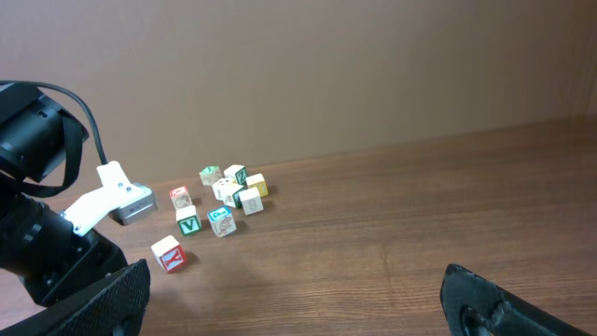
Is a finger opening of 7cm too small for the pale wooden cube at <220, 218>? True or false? false
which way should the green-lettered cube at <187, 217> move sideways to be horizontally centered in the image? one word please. right
